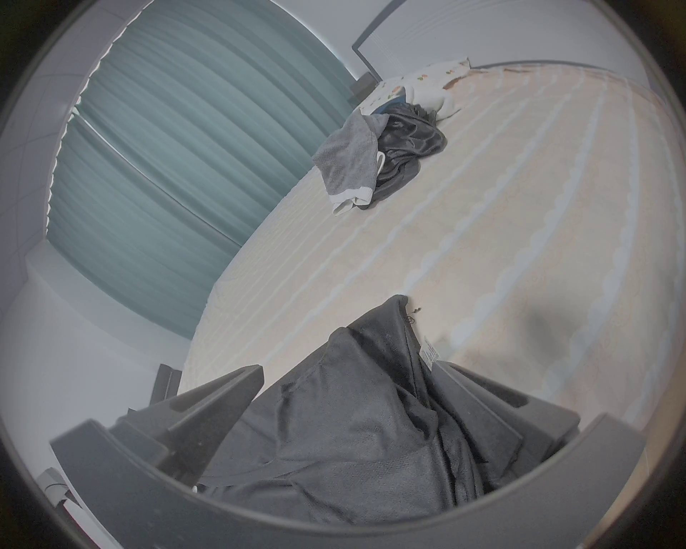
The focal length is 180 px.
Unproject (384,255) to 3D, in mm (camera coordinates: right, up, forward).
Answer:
(55, 26, 242)

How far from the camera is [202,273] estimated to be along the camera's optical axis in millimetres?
1605

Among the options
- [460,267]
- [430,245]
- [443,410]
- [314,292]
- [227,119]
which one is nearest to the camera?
[443,410]

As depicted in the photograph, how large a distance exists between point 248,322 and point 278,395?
283 mm

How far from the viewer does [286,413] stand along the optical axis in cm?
18.0

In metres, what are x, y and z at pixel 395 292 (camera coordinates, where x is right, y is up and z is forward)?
(0.058, -0.019, 0.200)

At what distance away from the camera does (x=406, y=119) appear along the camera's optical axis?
0.30 meters

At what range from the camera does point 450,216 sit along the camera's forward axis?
0.653 ft

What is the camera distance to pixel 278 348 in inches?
11.33

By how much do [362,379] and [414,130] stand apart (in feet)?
1.36

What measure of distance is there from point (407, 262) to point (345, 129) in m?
0.34

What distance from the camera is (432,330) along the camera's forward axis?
0.15m

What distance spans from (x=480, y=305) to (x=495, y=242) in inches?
2.61

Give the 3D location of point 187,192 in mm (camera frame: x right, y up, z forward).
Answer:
(-1278, 679, 1168)

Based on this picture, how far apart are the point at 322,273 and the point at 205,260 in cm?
178.6

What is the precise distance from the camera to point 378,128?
0.33m

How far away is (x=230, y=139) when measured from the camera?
107.1 centimetres

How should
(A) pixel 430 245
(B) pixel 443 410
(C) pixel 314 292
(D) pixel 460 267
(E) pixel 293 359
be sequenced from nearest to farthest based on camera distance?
1. (B) pixel 443 410
2. (D) pixel 460 267
3. (A) pixel 430 245
4. (E) pixel 293 359
5. (C) pixel 314 292

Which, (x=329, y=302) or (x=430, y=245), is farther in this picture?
(x=329, y=302)

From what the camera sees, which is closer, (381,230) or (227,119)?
(381,230)

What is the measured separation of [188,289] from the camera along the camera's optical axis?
5.360 feet

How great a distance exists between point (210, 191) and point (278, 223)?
39.22 inches

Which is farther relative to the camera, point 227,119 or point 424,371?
point 227,119
